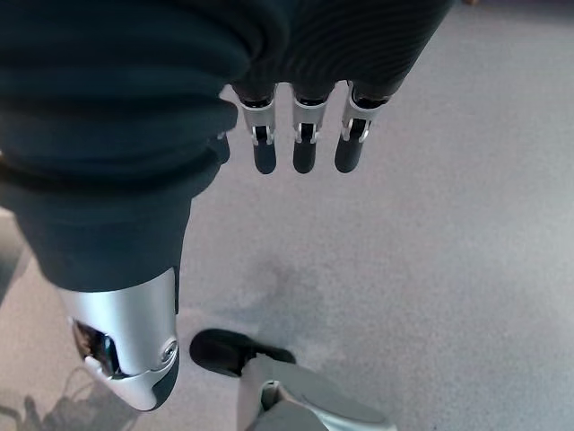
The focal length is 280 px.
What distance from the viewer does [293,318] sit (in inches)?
21.00

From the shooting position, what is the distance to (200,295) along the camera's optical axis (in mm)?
550

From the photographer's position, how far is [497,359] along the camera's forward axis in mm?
505

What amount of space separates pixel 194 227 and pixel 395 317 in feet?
1.417

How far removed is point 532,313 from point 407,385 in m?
0.274

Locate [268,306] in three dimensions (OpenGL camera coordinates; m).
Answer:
(-0.010, -0.149, -0.540)

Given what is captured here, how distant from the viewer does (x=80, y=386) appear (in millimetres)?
515

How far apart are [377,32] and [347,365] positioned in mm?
535

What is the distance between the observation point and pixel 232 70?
2.67 inches

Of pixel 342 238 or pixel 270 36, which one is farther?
pixel 342 238

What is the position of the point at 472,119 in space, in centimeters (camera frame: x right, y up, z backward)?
(45.1, 24.7, -64.6)

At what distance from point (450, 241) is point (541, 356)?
250 millimetres

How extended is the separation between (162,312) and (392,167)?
614mm

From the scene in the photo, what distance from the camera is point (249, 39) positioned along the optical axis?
0.066 m

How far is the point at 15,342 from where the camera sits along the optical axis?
532 mm

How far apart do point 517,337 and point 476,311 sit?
3.20 inches

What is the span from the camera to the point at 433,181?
604 mm

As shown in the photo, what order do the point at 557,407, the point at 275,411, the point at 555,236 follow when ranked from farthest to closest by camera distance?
the point at 555,236 > the point at 557,407 > the point at 275,411

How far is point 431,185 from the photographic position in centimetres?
60.2

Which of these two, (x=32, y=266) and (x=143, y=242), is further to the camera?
(x=32, y=266)

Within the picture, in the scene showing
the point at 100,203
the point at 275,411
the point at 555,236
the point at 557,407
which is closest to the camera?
the point at 100,203

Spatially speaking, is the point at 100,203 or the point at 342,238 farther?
the point at 342,238

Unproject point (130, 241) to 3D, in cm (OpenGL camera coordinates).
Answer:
(-4.0, -0.4, -8.0)
